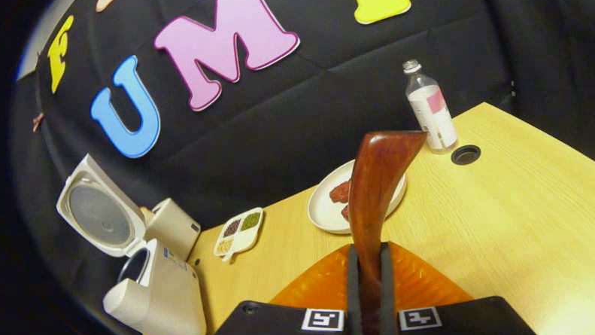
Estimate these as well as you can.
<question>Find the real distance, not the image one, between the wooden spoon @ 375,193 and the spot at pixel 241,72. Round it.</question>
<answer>57 cm</answer>
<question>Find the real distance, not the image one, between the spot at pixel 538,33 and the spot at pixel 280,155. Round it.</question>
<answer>82 cm</answer>
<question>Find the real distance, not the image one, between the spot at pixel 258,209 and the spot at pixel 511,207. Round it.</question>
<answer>53 cm</answer>
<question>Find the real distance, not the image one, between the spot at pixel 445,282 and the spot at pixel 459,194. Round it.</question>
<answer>25 cm</answer>
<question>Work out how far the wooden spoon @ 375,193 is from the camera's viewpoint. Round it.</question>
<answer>10 cm</answer>
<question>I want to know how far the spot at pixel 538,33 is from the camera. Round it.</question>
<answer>27 cm</answer>
